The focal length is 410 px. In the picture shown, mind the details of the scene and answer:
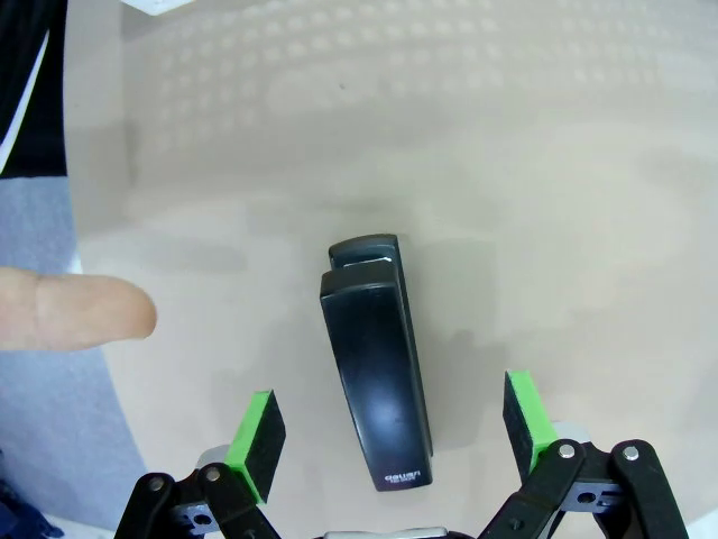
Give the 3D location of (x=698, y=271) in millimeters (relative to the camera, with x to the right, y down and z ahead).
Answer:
(203, -3, 184)

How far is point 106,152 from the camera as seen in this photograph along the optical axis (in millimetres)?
190

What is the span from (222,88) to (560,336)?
215mm

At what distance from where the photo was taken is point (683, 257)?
0.603 feet

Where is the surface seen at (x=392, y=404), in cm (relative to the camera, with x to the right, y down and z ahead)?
(1.2, 4.9, 14.9)

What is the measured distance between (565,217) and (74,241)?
4.758ft

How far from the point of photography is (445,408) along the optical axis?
0.204 meters

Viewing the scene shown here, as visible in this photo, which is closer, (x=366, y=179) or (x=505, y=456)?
(x=366, y=179)

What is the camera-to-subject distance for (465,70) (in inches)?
6.91

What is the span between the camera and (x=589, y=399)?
0.656 ft

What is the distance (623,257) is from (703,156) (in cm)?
9.1

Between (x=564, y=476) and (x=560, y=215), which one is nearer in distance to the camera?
(x=564, y=476)

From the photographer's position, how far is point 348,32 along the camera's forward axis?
17.5 centimetres

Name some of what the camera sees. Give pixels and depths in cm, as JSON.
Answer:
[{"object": "worktop", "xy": [506, 170], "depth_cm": 18.3}, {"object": "black stapler", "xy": [375, 371], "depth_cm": 14.4}]

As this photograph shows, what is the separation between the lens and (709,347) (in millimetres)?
191

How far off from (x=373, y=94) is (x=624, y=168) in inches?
5.36

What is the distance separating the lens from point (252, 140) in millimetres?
186

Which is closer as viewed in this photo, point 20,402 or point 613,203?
point 613,203
